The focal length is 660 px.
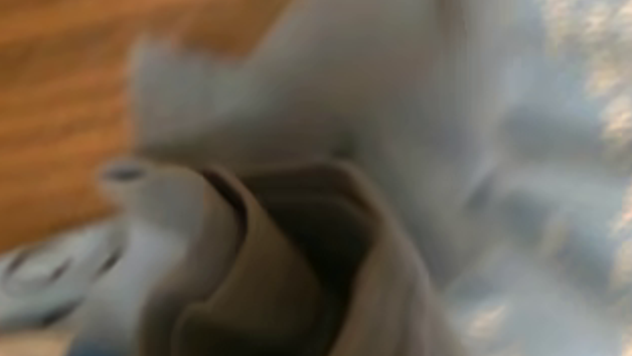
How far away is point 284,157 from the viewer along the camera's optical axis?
0.160 meters

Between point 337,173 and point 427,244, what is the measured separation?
29 millimetres

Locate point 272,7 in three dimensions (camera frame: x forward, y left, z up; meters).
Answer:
(0.157, 0.010, 0.040)

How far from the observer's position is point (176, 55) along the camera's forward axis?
0.518 ft

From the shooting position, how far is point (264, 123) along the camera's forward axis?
0.159 metres

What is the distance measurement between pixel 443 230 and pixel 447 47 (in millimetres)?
44

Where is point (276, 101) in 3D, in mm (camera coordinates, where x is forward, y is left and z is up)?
(158, 9, 18)

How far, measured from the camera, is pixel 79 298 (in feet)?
0.506

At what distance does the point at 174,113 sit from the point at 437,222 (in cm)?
7.0

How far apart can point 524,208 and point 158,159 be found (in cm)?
9.0

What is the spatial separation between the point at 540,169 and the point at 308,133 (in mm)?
57

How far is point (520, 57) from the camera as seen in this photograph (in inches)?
6.18

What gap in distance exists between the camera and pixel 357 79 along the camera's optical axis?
0.157m

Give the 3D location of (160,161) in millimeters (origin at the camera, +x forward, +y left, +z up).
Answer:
(160, 38, 4)

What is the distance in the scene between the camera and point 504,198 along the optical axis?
0.527 ft

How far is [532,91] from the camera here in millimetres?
158

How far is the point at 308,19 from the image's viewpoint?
15.6 cm

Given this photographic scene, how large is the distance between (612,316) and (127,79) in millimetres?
134
